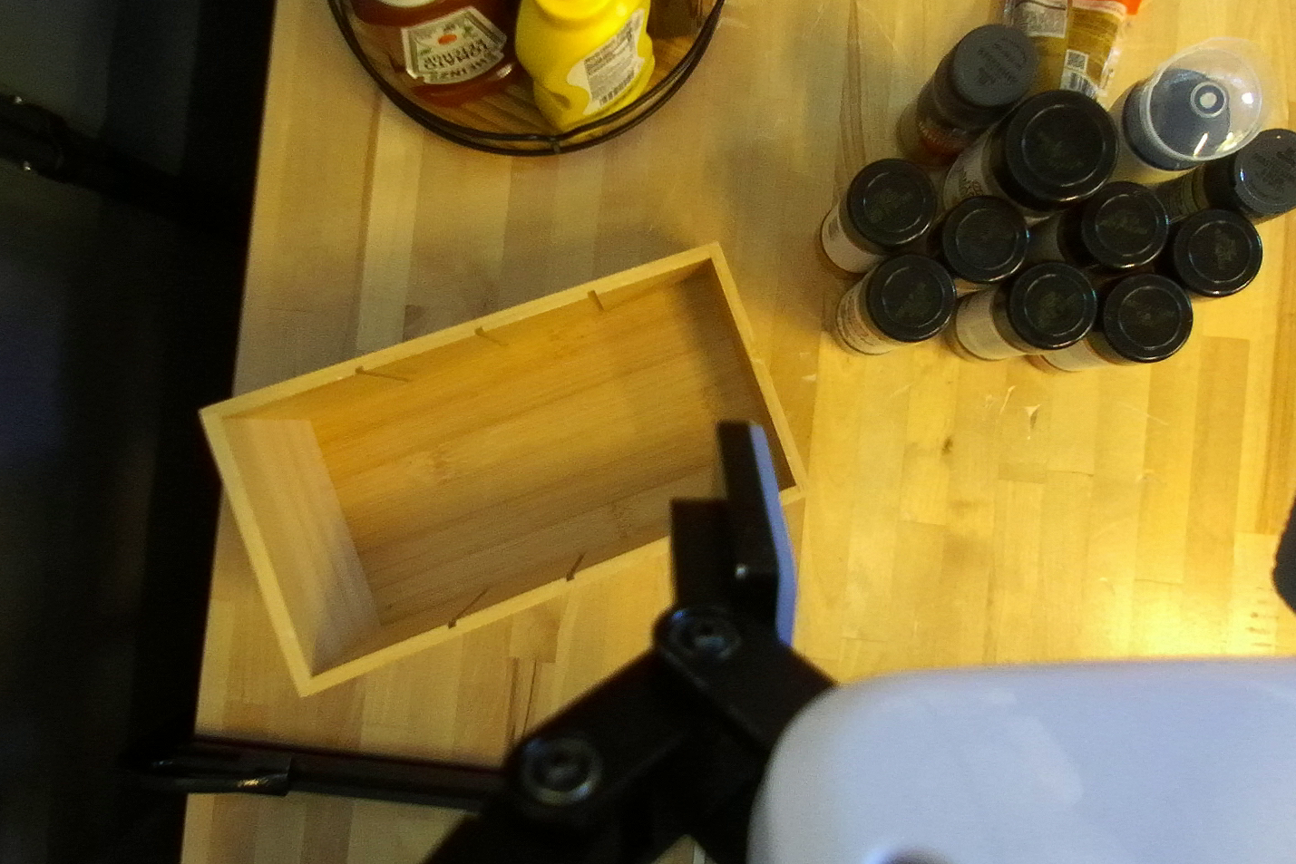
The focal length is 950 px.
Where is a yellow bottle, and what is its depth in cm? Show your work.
Location: (586, 53)
Endpoints: (515, 31), (645, 25)
Span in the image = sqrt((645 - 515)**2 + (31 - 25)**2) = 130 px
True span ~ 6.6 cm
Distance from the camera = focal length * true span / span in the image = 950 * 6.6 / 130 = 48.2 cm
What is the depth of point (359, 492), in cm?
57.0
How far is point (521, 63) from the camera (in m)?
0.51
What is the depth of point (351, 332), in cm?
58.7
